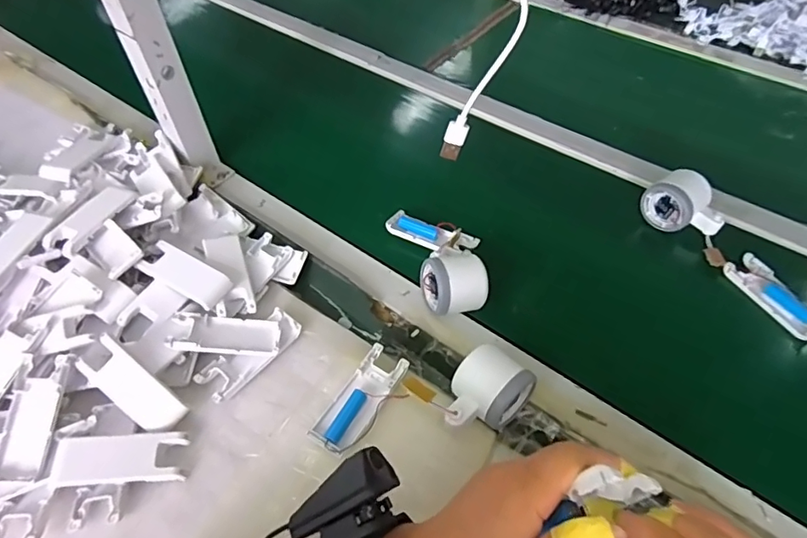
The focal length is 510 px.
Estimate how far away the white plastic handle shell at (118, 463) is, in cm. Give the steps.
Edges: (55, 451), (188, 443)
Physical size ≈ 11.2 cm
Size in pixels = √((188 − 55)² + (451 − 443)²) = 133 px
Distance from the camera = focal length × physical size ÷ size in pixels = 510 × 11.2 ÷ 133 = 42.9 cm
